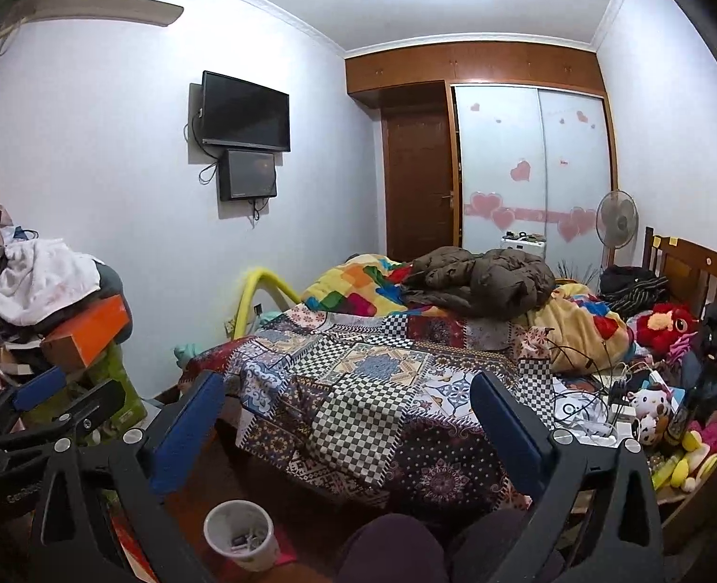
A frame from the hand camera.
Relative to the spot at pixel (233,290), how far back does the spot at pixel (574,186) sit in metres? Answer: 0.27 m, approximately.
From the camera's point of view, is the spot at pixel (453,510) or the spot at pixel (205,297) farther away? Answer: My answer is the spot at pixel (205,297).
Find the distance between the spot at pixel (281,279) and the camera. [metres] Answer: I'd say 1.88 m.
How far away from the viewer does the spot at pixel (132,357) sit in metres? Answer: It's 1.03 m away.
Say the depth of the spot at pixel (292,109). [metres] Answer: It's roughly 1.81 m from the lens.
